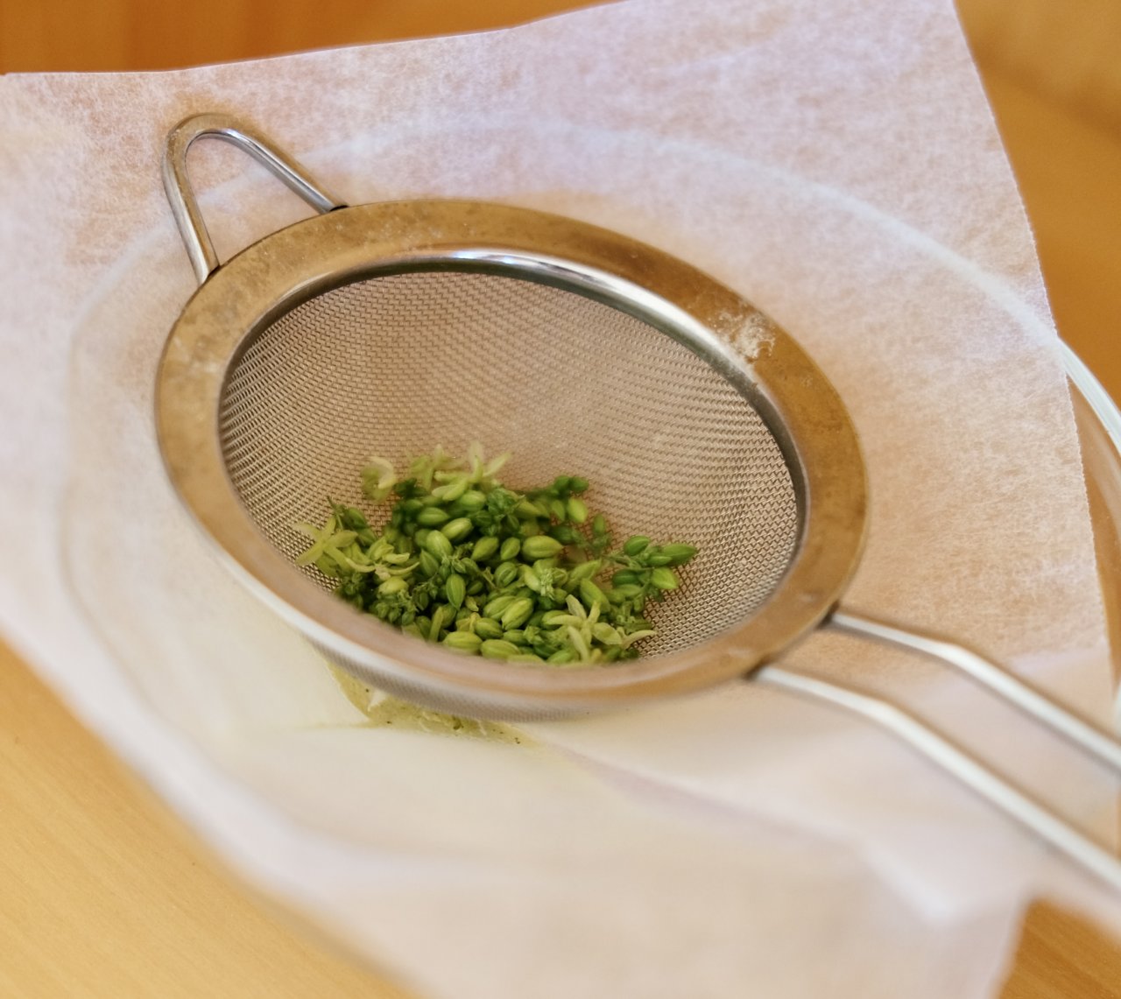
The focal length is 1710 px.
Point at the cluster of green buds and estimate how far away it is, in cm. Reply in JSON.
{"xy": [496, 563], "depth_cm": 19.9}
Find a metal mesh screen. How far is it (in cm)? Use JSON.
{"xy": [525, 411], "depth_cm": 21.4}
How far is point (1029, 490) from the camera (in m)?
0.191
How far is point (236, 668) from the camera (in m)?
0.165
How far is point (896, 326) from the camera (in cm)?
20.8
